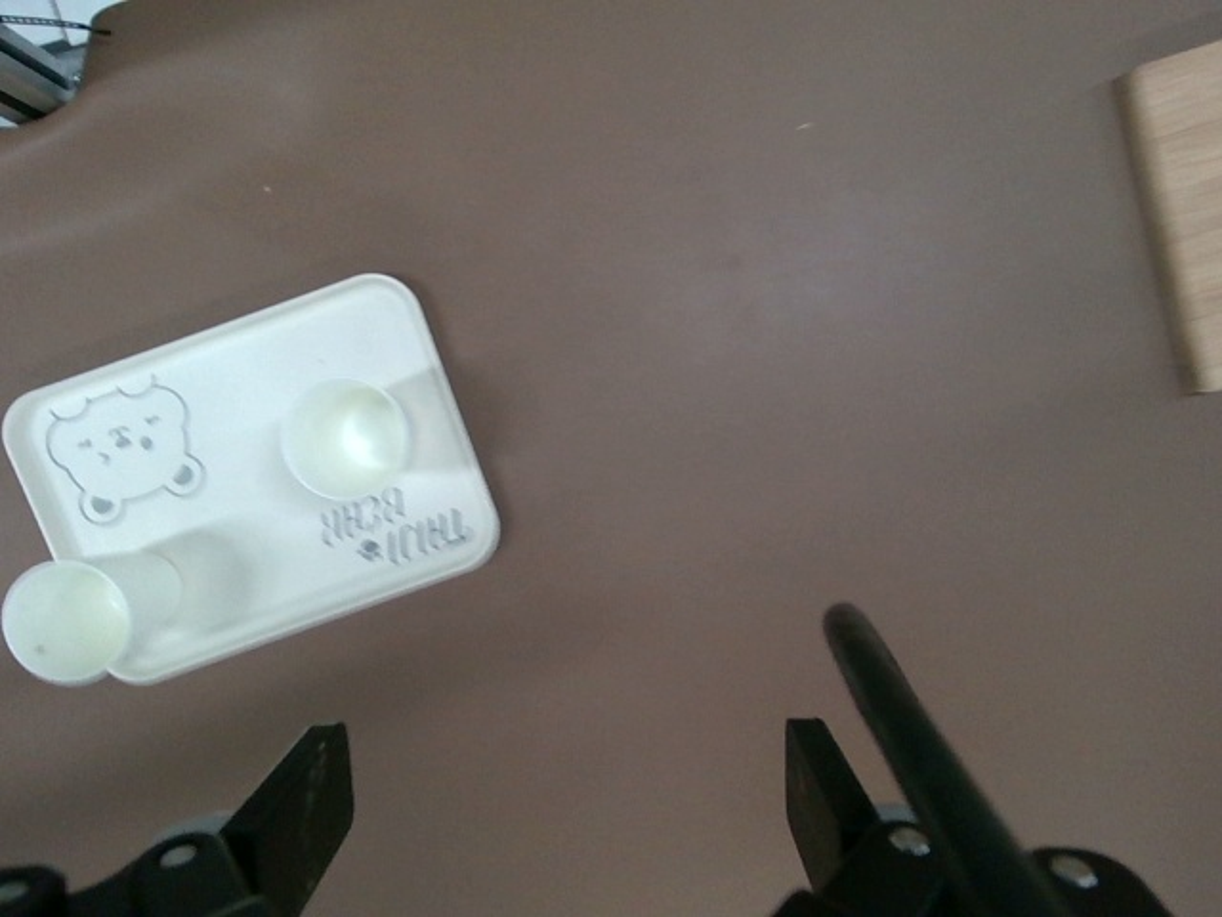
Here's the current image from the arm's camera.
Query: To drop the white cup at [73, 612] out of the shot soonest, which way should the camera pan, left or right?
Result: right
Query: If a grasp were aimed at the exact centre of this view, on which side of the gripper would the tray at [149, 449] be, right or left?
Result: left
